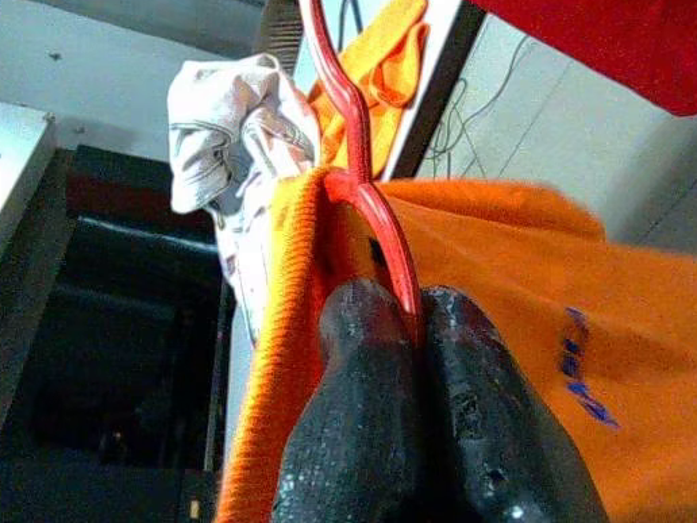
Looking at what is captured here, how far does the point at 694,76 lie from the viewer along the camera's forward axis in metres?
0.393

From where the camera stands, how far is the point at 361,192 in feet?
0.345

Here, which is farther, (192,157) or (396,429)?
(192,157)

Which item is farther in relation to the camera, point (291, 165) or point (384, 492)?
point (291, 165)

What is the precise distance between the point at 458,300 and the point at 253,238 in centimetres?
50.0

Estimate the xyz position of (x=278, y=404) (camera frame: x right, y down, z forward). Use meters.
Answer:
(-0.012, 0.025, 0.096)

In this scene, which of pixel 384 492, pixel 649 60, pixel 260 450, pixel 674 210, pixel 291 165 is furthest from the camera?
pixel 674 210

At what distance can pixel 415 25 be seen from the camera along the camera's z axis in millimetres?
412

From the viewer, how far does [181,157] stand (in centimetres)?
62.8

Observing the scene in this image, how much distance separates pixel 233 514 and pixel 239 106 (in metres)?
0.551

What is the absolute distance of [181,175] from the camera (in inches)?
25.16

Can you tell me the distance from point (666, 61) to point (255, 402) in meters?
0.415

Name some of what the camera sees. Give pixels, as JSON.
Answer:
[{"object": "red hanger", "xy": [358, 120]}]

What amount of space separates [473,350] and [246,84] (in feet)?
1.872

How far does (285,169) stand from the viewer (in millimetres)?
587

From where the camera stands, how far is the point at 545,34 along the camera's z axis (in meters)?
0.360

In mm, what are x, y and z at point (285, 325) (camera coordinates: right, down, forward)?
(-12, 12, 101)

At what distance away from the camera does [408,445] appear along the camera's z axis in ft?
0.196
